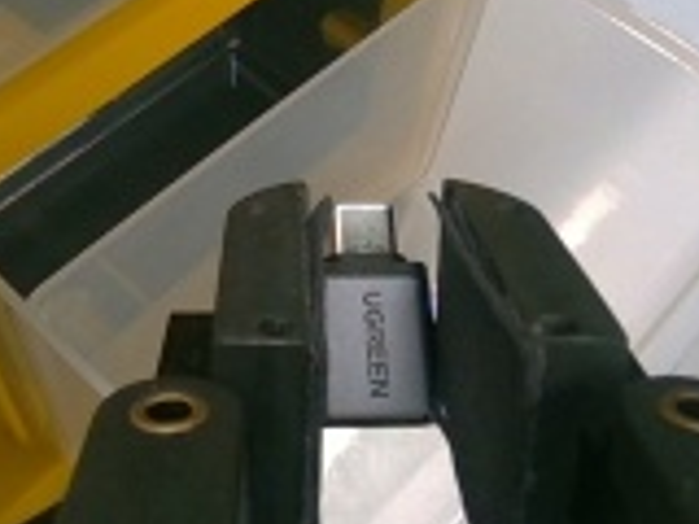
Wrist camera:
**Question:** The small grey USB adapter near <377, 334> is how far from the camera?
A: 3.6 inches
B: 2.3 inches
**Answer:** A: 3.6 inches

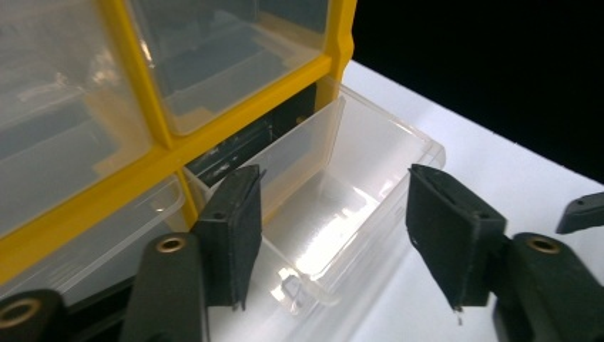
**Question:** The spot at <436, 134> is how far from the camera?
A: 13.5 inches
B: 7.2 inches
C: 3.8 inches
**Answer:** A: 13.5 inches

